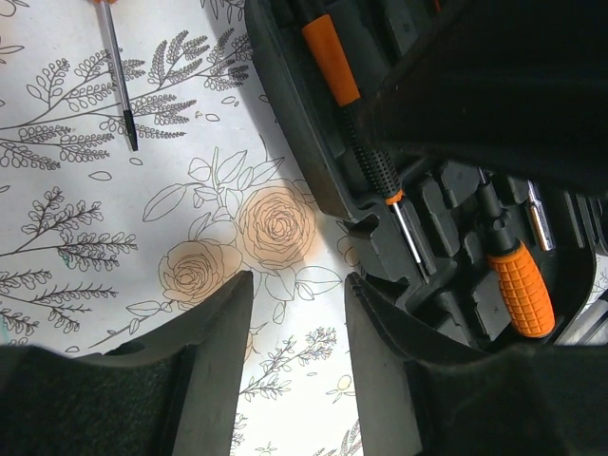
### camera to the point at column 387, row 198 distance pls
Answer in cm. Just the number.
15.8

### Does the camera see the point at column 195, row 390 from a shorter distance than the point at column 488, row 162?
yes

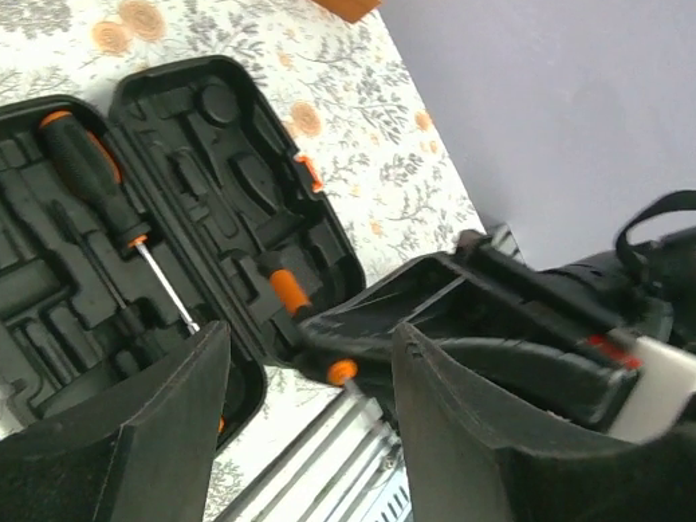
### camera to the point at column 152, row 248 distance pls
Answer in cm. Just the number.
35.5

### Does the camera see the point at column 649, row 289 from a shorter distance than the point at column 325, row 160?
yes

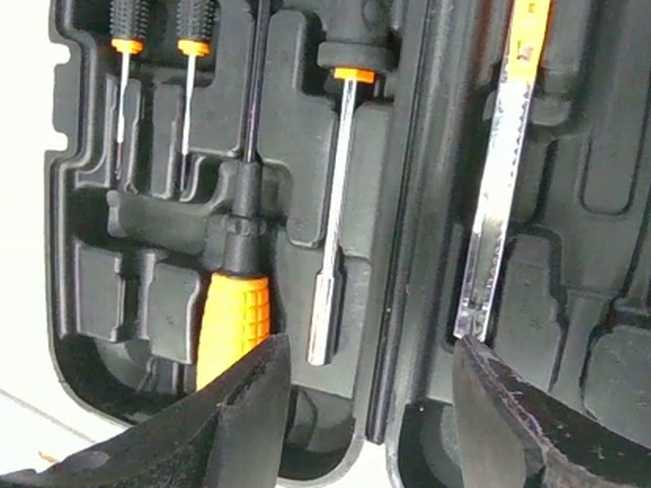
### camera to the point at column 369, row 427 distance pls
Answer in cm. Just the number.
20.7

### Does the camera see the point at column 625, row 40 from a shorter distance than the point at column 272, row 21?
yes

